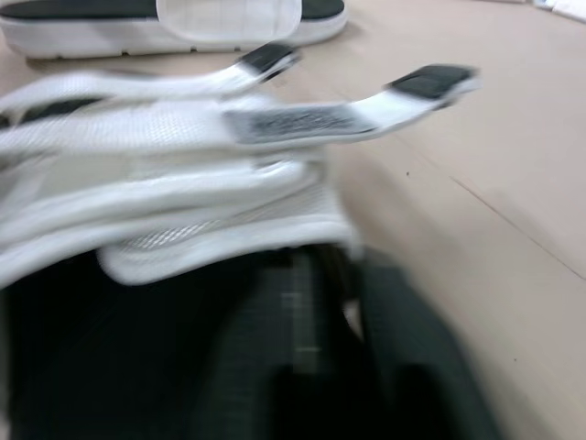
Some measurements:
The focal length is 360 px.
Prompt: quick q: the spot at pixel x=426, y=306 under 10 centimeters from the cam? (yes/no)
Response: yes

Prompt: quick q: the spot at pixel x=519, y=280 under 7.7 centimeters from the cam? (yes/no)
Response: no

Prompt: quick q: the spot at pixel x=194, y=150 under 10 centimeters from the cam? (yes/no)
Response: yes

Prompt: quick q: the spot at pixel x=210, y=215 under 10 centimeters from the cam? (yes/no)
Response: yes

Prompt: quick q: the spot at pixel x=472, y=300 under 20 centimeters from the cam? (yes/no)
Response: yes

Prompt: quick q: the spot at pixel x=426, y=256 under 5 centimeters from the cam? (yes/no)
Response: no

